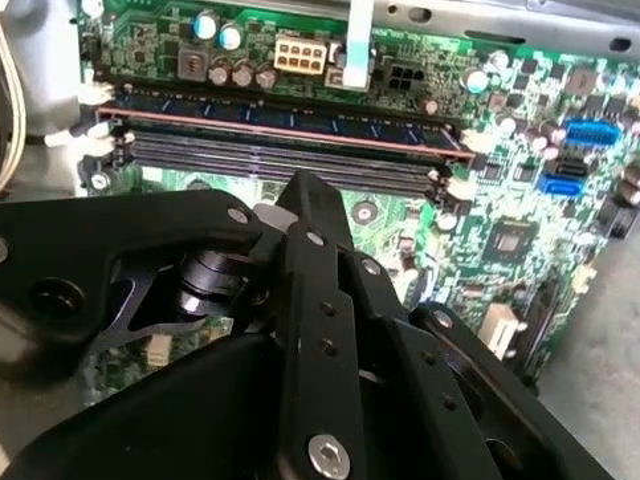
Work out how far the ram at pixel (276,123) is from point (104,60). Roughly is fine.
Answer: 8 cm
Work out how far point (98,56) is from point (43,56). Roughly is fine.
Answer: 3 cm
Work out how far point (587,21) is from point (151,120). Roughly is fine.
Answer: 18 cm
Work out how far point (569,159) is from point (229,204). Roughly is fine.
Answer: 17 cm
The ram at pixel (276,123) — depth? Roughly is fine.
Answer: 19 cm
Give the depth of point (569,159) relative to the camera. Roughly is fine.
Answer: 23 cm
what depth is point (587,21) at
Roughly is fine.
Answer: 22 cm
